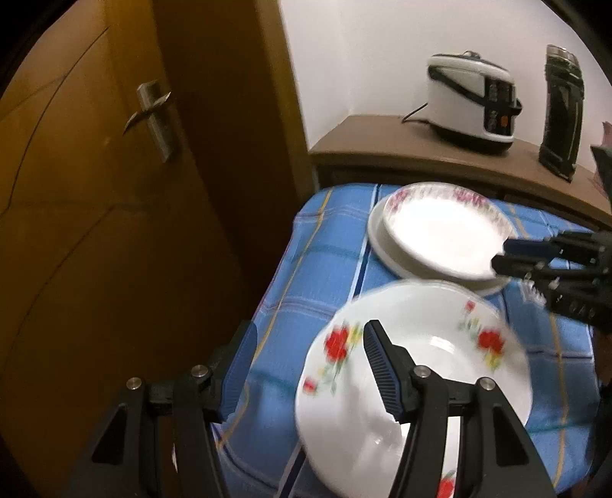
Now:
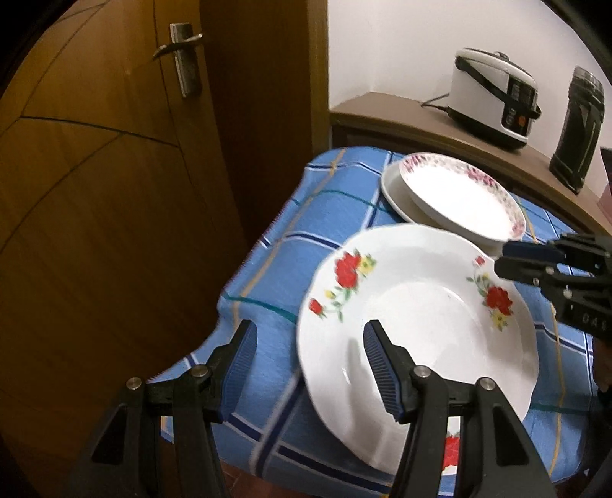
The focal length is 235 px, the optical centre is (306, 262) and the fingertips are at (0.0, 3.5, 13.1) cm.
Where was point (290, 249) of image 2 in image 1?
[285, 321]
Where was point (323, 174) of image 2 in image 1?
[311, 226]
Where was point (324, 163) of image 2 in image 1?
[312, 210]
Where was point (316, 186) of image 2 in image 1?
[306, 242]
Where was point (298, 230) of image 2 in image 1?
[293, 295]
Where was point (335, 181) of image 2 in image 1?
[323, 234]
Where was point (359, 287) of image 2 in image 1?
[351, 356]
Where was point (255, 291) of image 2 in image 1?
[256, 365]
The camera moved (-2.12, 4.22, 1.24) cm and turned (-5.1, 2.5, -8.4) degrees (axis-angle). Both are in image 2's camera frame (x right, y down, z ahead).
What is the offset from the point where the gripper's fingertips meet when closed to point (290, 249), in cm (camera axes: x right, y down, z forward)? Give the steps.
Match in image 1: (285, 321)
Lens distortion: small
With the camera's turn undone = (285, 321) rotated by (5.1, -2.5, 8.4) degrees = (268, 295)
Parallax in y = 295 − 249 = 46 px
Pixels from centre = 295 − 262 = 33 px
Depth = (focal length × move down − pixels from centre × move ahead) / parallax = (235 × 4.22 − 33 × 1.24) / 46 = (991.7 − 40.92) / 46 = 950.78 / 46 = 20.7 cm
Right of the camera = (x − centre x) × depth / focal length = (290 − 306) × 20.7 / 235 = -1.4 cm
Down from the camera = (y − centre y) × depth / focal length = (249 − 262) × 20.7 / 235 = -1.1 cm
From the fingertips = (right, down, depth) − fingertips = (-1.4, -1.1, 20.7) − (0.0, 3.5, 13.1) = (-1.4, -4.6, 7.6) cm
Between the fingers? no
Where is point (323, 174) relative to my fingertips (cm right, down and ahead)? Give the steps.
Match in image 1: (311, 226)
Lens distortion: too large to triangulate
Estimated depth ≈ 31.4 cm
Right of the camera ≈ 2.3 cm
Down from the camera ≈ -12.3 cm
From the fingertips = (right, down, depth) − fingertips = (2.3, -12.3, 31.4) − (0.0, 3.5, 13.1) = (2.3, -15.8, 18.3) cm
Between the fingers? no
